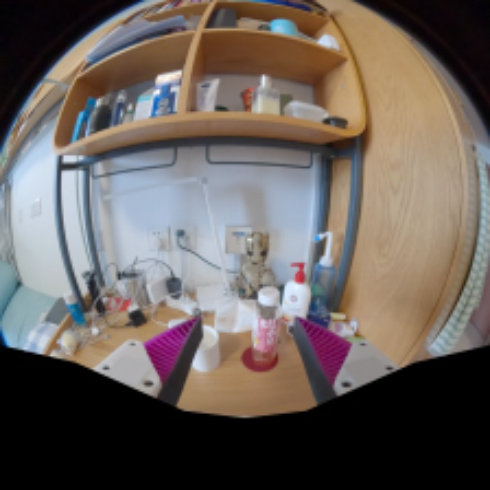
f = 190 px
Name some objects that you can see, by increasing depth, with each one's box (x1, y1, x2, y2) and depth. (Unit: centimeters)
- clear glass bottle: [252, 74, 280, 114], 29.1 cm
- white tube: [197, 79, 219, 112], 30.8 cm
- white plastic container: [284, 101, 328, 122], 31.5 cm
- clear plastic bottle: [252, 287, 280, 365], 31.9 cm
- white cup: [192, 326, 221, 372], 33.1 cm
- clear plastic bottle: [122, 103, 136, 125], 36.9 cm
- red round coaster: [241, 348, 278, 372], 38.9 cm
- black power adapter: [127, 306, 147, 326], 45.7 cm
- white plastic container: [282, 262, 311, 328], 46.2 cm
- blue spray bottle: [308, 232, 337, 315], 53.7 cm
- gold robot figurine: [236, 232, 276, 300], 53.8 cm
- black power adapter: [166, 278, 182, 300], 54.8 cm

